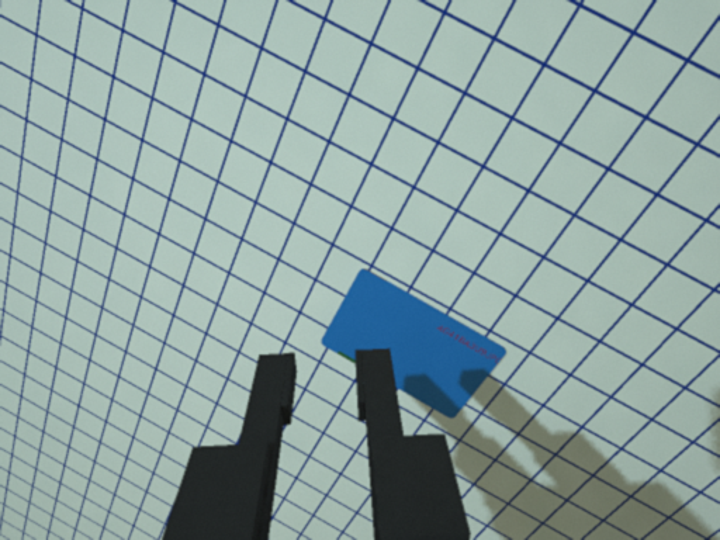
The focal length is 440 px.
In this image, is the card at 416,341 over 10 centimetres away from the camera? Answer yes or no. yes
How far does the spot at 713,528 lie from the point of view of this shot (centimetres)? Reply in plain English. I'd say 23.4 centimetres.
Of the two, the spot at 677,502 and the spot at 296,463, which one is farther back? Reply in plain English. The spot at 296,463, I'd say.
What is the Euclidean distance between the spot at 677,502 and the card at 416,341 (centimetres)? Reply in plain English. The distance is about 16.2 centimetres.
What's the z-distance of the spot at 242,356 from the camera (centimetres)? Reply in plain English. Roughly 26.6 centimetres from the viewpoint.
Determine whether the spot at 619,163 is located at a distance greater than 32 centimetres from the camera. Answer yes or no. no
